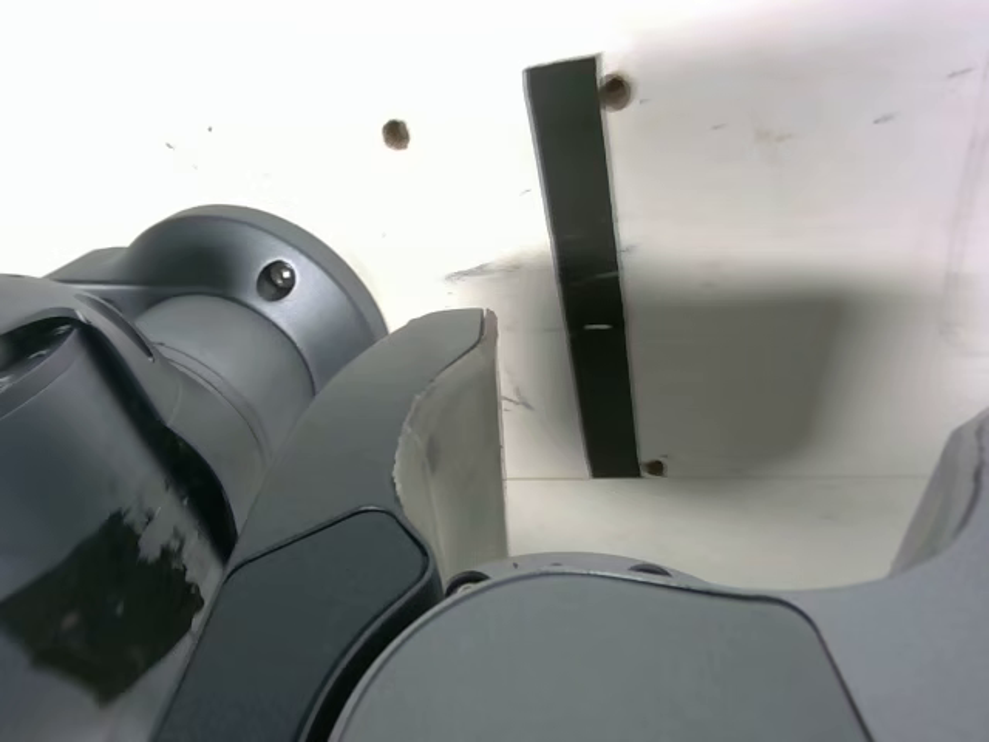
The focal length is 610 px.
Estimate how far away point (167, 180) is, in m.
0.20
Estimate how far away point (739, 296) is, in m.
0.19
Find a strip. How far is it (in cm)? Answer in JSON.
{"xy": [587, 279], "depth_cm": 19.2}
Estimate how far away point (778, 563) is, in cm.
24.7
